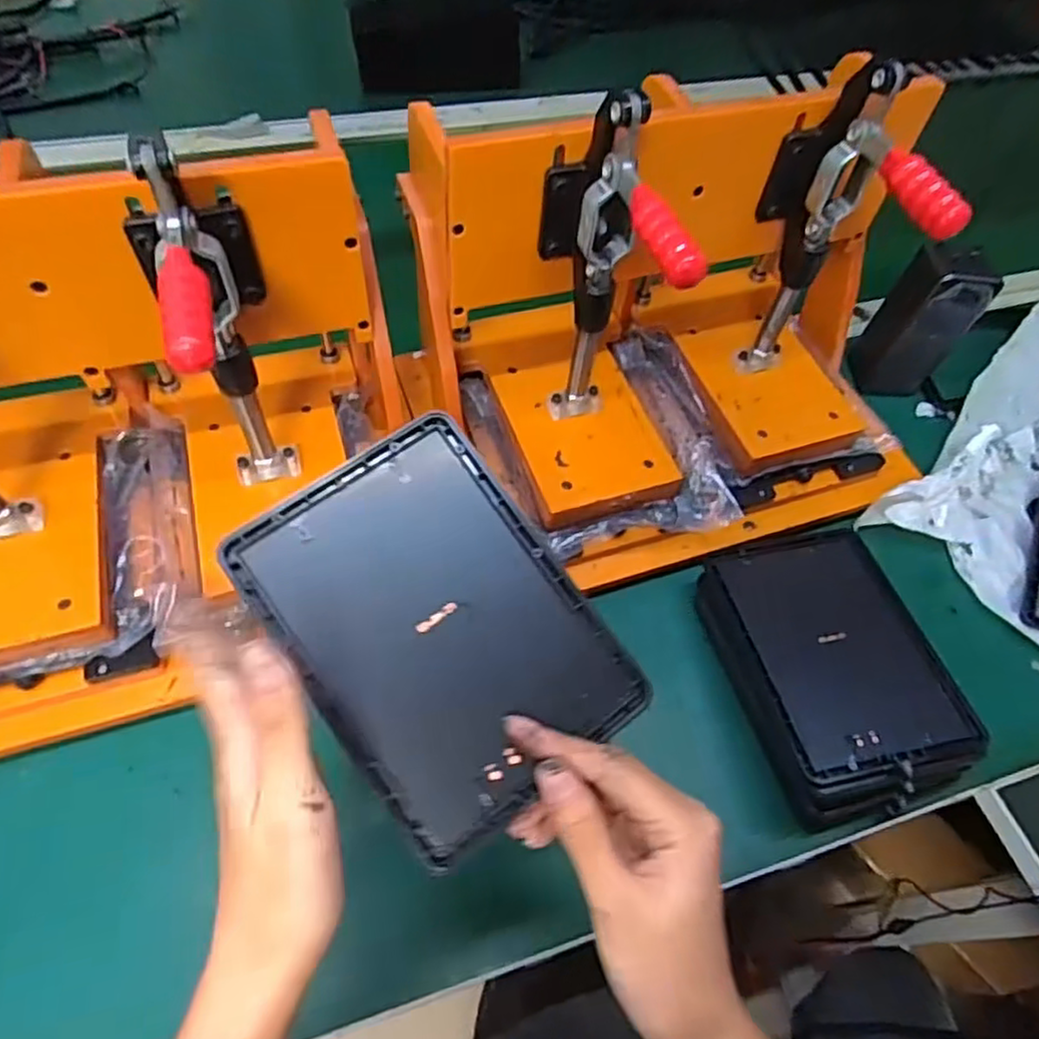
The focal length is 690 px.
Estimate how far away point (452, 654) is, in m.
0.30
